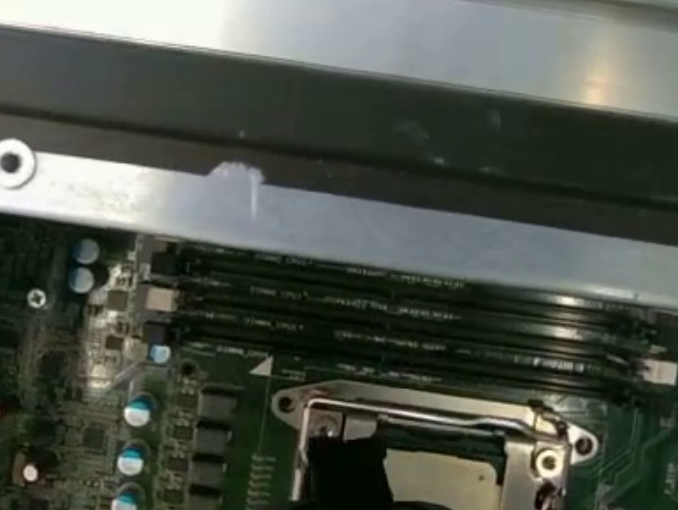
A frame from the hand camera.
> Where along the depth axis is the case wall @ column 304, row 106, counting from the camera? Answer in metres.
0.068m.
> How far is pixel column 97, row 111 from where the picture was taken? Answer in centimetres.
6.8cm.
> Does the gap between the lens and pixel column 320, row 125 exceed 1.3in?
Yes.
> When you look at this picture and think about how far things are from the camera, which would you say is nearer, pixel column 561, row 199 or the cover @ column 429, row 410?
Pixel column 561, row 199.
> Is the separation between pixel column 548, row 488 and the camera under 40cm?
Yes.
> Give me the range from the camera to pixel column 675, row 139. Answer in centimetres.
7.0cm.
